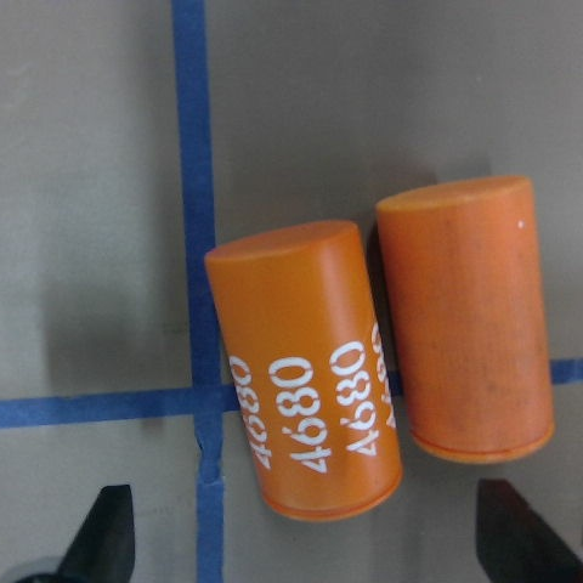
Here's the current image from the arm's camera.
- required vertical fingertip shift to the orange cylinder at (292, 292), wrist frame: up by 59 millimetres
